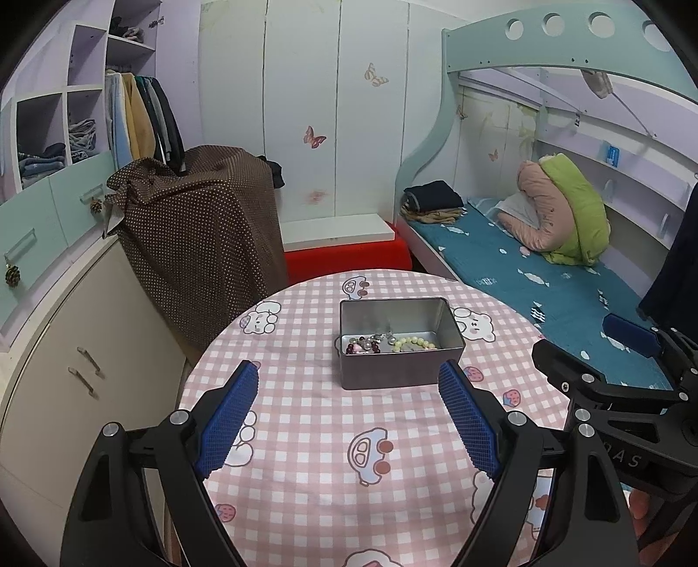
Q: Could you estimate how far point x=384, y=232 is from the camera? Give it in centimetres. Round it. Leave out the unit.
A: 144
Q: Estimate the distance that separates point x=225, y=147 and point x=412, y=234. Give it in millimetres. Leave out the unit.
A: 1090
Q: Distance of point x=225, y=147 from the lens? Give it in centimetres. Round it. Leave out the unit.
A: 103
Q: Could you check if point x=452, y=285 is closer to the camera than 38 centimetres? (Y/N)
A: N
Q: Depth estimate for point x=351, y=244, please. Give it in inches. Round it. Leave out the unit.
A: 56
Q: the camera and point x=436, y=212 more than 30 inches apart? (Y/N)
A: Y
